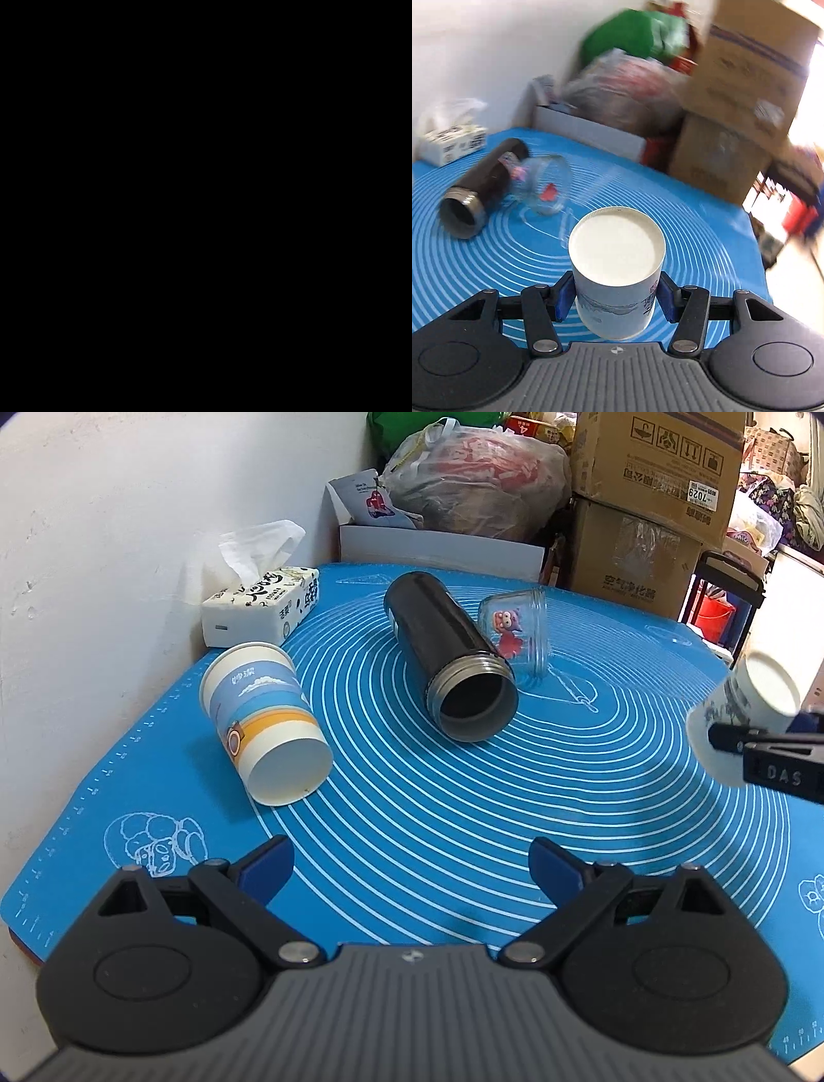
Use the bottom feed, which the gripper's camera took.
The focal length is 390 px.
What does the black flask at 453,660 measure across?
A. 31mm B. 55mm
B
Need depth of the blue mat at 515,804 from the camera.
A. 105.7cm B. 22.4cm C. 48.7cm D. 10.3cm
B
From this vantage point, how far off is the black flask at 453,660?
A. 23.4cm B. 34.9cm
A
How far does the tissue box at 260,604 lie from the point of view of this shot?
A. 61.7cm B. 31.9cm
B
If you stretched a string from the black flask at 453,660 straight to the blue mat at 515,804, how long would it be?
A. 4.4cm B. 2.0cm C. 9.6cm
C
